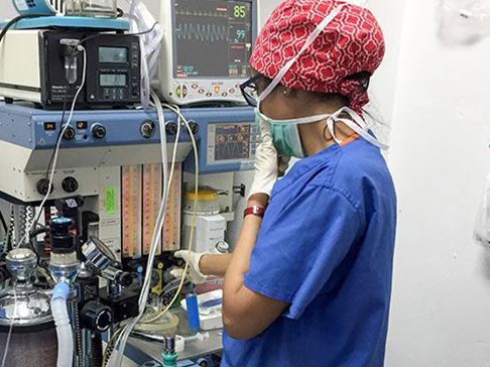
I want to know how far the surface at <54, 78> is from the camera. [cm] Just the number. 211.2
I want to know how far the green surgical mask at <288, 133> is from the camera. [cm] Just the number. 176.9
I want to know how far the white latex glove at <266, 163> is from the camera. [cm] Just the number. 190.1
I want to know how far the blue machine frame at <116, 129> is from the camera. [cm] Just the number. 217.1
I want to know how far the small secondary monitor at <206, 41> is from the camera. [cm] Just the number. 237.1
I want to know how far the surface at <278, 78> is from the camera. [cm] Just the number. 170.4
